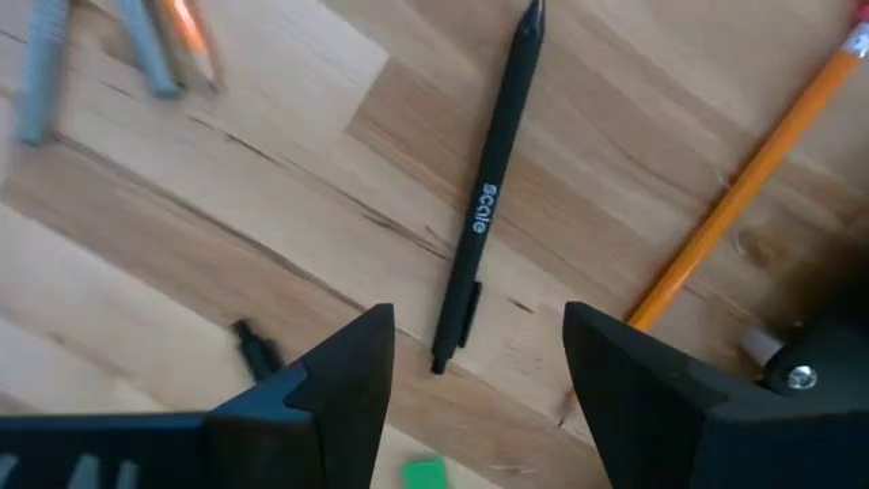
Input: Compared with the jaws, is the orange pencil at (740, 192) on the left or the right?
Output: right
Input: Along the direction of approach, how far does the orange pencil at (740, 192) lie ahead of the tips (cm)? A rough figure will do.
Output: 6 centimetres
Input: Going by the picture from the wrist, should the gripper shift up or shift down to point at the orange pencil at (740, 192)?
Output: up
